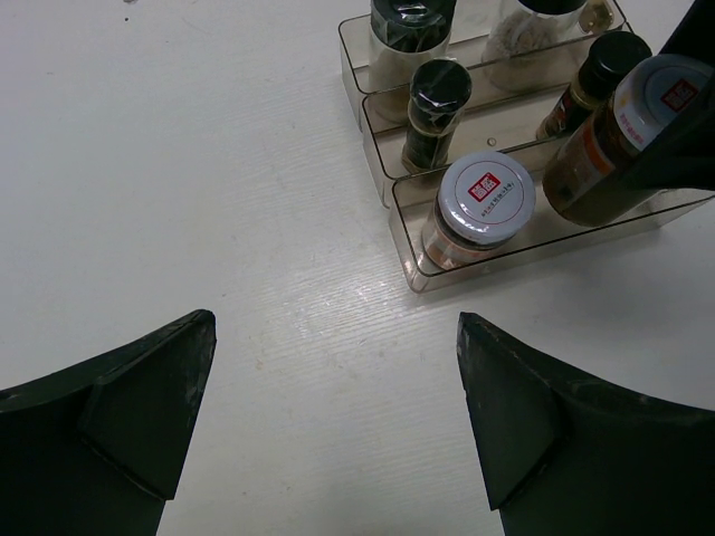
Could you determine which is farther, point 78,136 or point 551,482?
point 78,136

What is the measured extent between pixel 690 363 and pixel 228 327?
1.224 feet

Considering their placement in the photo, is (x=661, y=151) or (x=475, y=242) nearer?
(x=661, y=151)

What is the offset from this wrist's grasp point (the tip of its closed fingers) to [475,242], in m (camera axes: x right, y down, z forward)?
(0.088, -0.036, 0.138)

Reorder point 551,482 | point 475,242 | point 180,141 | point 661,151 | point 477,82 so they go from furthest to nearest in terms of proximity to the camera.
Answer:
1. point 180,141
2. point 477,82
3. point 475,242
4. point 661,151
5. point 551,482

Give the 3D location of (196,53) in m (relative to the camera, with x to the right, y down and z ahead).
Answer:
(-0.155, -0.223, 0.441)

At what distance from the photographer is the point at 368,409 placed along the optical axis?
34.4 centimetres

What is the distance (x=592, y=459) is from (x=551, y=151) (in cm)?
34.4

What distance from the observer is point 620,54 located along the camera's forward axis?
29.6 centimetres

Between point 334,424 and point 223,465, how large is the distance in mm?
91

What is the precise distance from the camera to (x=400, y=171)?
39.6 cm

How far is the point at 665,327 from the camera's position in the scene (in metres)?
0.352

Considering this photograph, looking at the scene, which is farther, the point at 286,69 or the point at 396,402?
the point at 286,69

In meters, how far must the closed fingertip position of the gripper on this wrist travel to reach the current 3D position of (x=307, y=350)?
0.216

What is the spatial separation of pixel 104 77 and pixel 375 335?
37.4 centimetres

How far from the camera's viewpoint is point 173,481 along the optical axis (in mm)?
118

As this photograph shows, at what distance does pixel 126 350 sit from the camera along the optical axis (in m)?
0.106

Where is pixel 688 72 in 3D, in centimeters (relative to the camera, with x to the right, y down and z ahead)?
(17.4, -10.3, 22.3)

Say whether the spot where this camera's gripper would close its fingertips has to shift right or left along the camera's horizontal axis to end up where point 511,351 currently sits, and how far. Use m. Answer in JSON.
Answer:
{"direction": "right", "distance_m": 0.044}

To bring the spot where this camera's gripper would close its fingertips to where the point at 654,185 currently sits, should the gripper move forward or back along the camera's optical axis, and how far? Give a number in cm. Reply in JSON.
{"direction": "forward", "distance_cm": 7.6}

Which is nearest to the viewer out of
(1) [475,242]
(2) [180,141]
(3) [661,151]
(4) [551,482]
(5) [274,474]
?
(4) [551,482]

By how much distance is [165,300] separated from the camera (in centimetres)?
37.4

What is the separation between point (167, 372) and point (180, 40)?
443 mm

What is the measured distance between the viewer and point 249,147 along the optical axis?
16.15 inches

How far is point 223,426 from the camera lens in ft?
1.132

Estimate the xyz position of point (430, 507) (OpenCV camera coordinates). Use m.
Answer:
(0.061, 0.175, 0.324)

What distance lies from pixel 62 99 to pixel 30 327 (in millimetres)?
228
